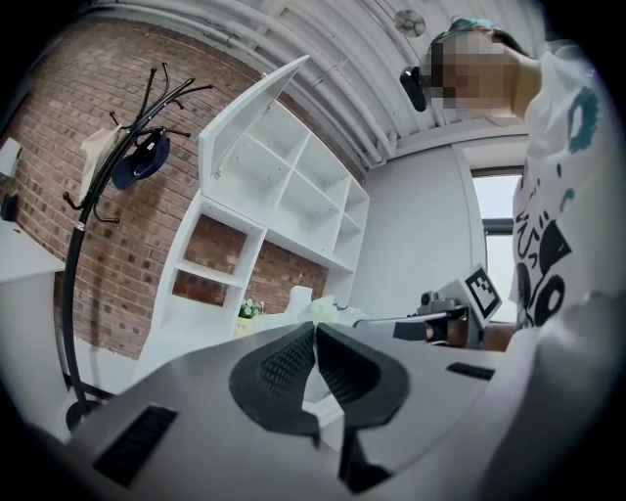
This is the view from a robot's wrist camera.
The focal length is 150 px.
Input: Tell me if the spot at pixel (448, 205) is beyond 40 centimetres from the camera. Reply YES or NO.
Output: YES
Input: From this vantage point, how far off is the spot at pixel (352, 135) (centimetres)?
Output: 127.8 centimetres from the camera.
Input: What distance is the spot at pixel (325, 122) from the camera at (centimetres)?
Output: That's 125.9 centimetres.
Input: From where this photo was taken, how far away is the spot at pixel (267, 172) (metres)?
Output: 0.740 metres from the camera.
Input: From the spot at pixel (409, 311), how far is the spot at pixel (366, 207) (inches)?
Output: Around 35.2 inches, point to point.
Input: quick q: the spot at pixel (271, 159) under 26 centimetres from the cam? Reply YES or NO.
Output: NO
